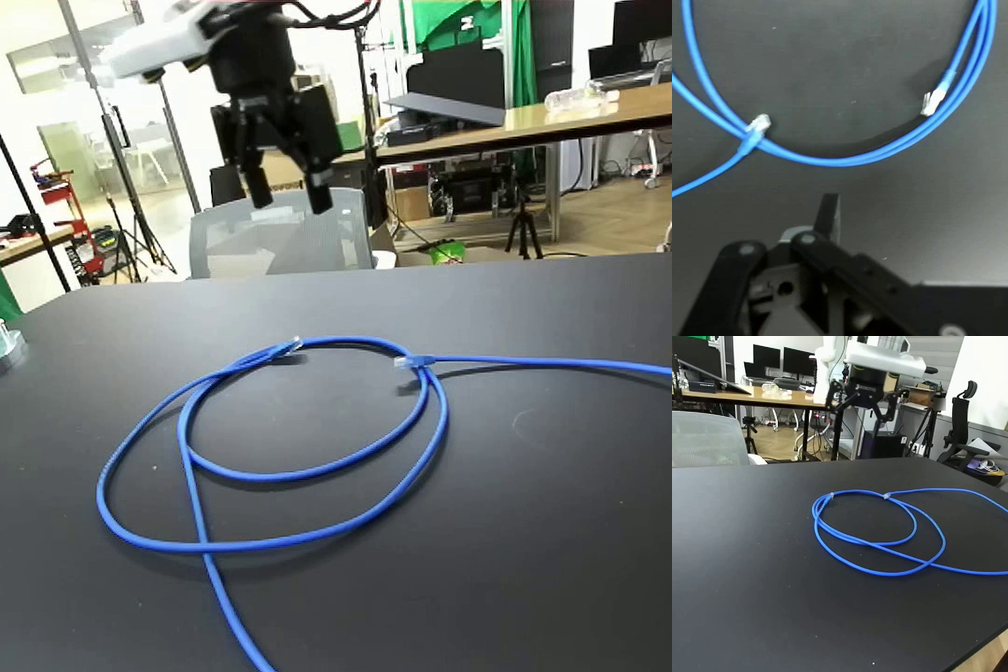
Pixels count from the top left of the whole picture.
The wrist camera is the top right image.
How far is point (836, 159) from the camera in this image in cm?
32.7

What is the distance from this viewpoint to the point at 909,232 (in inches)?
14.58

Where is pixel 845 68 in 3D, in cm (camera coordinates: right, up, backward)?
(0.5, 8.6, -29.5)

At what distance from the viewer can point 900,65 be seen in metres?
0.292

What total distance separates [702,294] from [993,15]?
0.283 meters

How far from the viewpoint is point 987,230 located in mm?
368

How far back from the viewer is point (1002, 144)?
0.321 m

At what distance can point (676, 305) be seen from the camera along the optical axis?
0.424 m

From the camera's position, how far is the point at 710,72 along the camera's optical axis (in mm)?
302

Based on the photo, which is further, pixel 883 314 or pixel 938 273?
pixel 938 273

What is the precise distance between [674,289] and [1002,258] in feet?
1.251

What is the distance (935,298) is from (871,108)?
0.244 m

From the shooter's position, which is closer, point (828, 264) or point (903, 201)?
point (828, 264)

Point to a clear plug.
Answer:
(759,124)

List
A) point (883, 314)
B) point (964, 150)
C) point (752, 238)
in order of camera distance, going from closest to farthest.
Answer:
point (883, 314) < point (964, 150) < point (752, 238)

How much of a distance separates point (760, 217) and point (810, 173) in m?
0.075

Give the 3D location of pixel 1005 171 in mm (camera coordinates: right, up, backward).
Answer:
(168, -4, -335)

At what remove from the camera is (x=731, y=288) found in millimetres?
92
